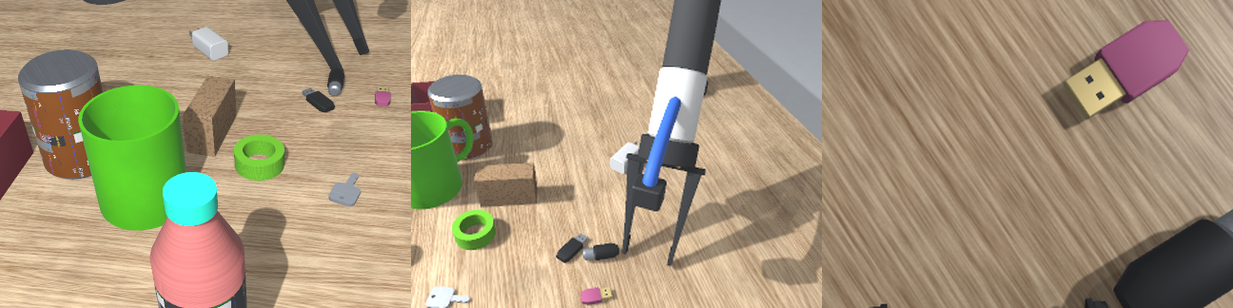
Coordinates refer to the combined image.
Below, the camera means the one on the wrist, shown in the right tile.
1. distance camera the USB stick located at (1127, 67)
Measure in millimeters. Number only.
121
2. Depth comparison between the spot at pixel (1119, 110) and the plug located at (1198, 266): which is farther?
spot at pixel (1119, 110)
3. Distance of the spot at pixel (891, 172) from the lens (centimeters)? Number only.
12
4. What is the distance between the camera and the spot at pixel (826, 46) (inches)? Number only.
5
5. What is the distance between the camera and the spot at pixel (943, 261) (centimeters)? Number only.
12
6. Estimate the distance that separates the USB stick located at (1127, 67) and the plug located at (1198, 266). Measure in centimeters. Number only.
5
